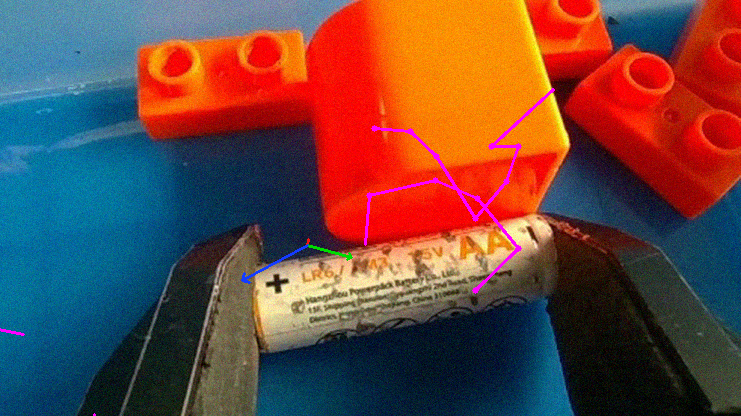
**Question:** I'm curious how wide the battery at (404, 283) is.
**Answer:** 1.3 cm

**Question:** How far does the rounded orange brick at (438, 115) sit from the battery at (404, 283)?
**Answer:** 2.6 cm

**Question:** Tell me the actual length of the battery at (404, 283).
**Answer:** 4.7 cm

